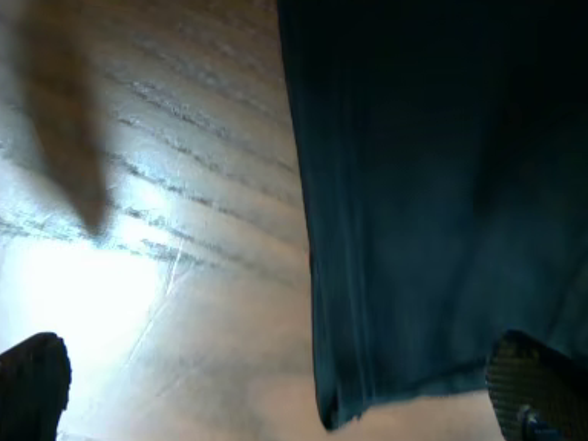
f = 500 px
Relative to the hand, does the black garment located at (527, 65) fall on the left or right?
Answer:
Right.
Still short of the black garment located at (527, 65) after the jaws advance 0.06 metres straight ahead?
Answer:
No.
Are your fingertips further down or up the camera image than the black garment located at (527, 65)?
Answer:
Down.
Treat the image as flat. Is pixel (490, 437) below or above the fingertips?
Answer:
Below.
